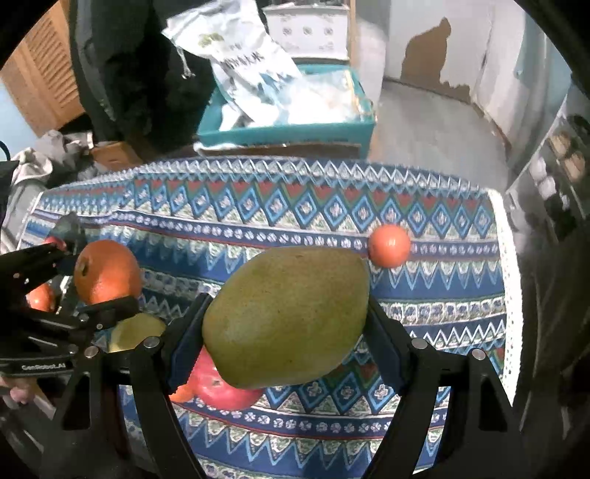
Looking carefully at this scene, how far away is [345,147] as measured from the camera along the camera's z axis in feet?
1.360

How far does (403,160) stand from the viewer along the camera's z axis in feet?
2.625

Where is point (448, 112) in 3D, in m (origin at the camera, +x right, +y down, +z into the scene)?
(0.979, -0.753, 0.942)

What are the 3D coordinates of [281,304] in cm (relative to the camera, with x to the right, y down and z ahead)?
(-0.1, 2.4, 8.2)

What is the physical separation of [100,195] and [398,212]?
1.712 feet

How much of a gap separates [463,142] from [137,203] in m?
1.341

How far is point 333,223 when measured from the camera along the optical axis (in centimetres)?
27.0

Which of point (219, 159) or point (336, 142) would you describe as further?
point (336, 142)

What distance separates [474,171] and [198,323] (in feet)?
3.829

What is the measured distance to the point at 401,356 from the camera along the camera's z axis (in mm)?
65

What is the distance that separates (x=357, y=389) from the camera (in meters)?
0.186

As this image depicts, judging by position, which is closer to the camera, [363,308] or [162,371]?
[162,371]

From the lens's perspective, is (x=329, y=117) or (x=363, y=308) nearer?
(x=363, y=308)

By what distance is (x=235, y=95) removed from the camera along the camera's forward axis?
0.415 metres

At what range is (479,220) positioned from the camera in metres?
0.227

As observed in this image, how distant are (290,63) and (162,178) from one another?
412 millimetres

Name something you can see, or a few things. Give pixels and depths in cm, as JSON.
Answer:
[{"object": "green mango", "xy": [286, 317], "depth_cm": 8.0}]

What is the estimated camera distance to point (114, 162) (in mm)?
781
